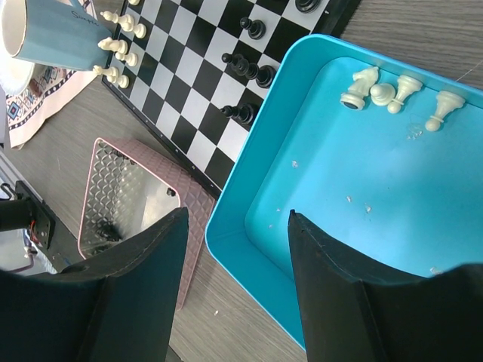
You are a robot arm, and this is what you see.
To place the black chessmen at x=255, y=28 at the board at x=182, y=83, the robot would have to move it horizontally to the left in the image.
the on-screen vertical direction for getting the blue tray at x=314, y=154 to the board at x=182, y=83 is up
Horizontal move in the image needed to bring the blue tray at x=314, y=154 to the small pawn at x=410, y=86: right.
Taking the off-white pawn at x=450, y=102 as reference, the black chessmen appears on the left side in the photo.
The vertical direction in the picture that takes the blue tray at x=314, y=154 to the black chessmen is up.
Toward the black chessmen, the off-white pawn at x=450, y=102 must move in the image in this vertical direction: up.
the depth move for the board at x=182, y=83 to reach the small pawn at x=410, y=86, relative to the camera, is closer
